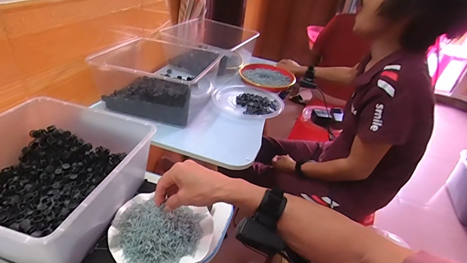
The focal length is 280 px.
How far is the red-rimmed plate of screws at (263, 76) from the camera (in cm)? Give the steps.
Endpoints: (240, 68), (293, 84)
True size: about 22.6 cm
Size in pixels = sqrt((293 - 240)^2 + (84 - 68)^2) = 55 px
Distance from the camera = focal length * true size / size in pixels = 280 * 22.6 / 55 = 115.1 cm
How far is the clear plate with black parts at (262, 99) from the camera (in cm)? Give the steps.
Endpoints: (211, 99), (284, 104)
True size: about 24.4 cm
Size in pixels = sqrt((284 - 211)^2 + (104 - 99)^2) = 73 px
Distance from the camera = focal length * true size / size in pixels = 280 * 24.4 / 73 = 93.6 cm
